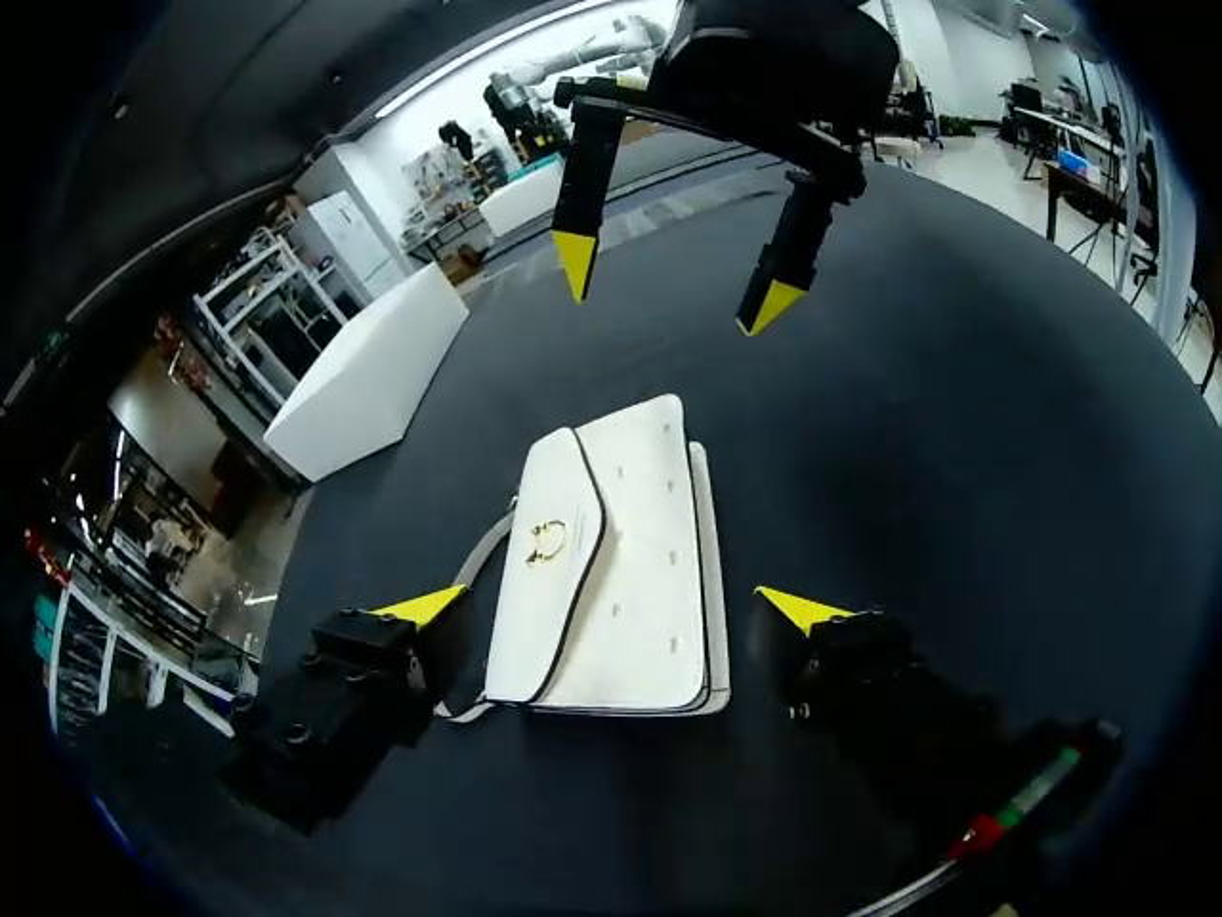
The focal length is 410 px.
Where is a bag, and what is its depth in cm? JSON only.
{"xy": [611, 553], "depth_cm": 22.1}
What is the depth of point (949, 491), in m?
0.196
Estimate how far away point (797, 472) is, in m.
0.261
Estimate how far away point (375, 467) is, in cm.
54.1
